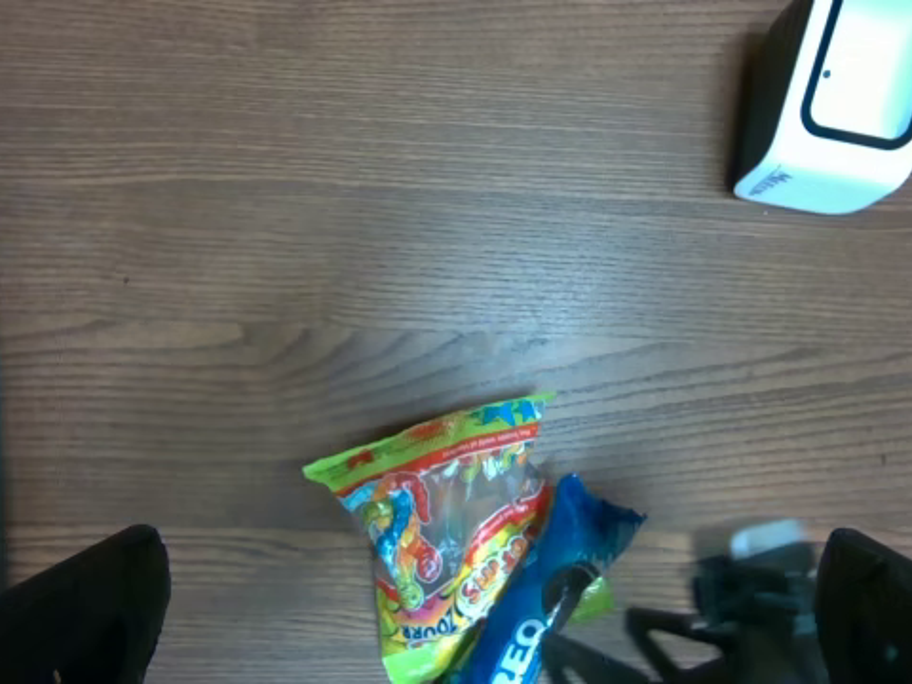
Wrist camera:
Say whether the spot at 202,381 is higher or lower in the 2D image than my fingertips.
higher

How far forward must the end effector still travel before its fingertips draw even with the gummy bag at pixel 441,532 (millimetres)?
181 mm

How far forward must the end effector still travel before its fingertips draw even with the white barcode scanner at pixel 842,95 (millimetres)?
300 mm

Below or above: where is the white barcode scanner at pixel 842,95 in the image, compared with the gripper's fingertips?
above

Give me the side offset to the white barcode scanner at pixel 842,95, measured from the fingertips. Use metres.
0.20 m to the right

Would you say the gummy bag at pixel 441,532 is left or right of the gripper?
left

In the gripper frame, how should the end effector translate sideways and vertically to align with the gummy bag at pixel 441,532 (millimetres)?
22 mm to the left, 164 mm down

